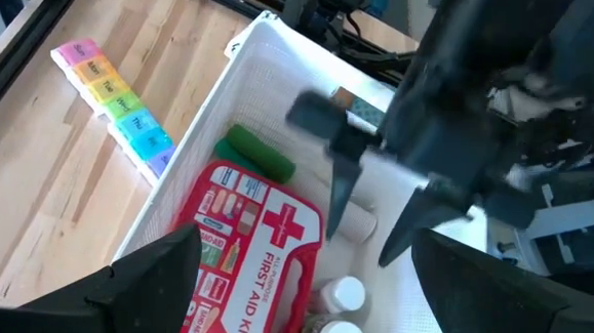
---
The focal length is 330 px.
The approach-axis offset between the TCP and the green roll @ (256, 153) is 32 cm.
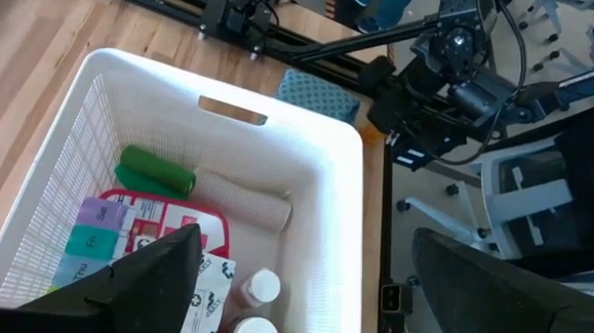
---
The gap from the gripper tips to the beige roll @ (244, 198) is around 39 cm.
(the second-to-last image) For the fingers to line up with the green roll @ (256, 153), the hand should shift 4 cm left.
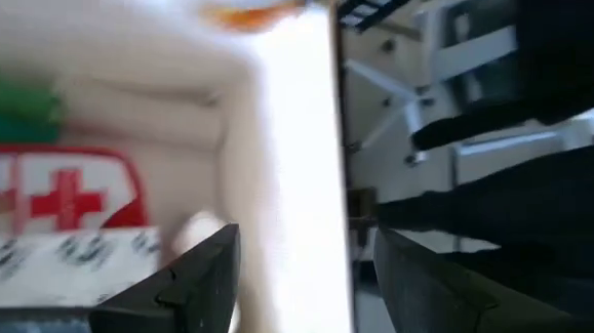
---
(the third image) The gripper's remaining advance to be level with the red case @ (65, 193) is 14 cm.
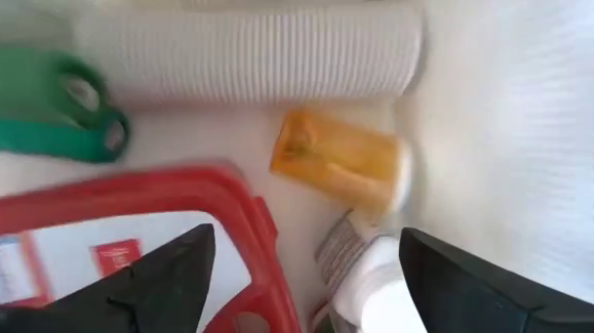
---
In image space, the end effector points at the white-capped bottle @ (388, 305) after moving down.
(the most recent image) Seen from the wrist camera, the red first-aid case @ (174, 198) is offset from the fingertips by 5 cm left.
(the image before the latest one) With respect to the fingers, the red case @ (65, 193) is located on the left.
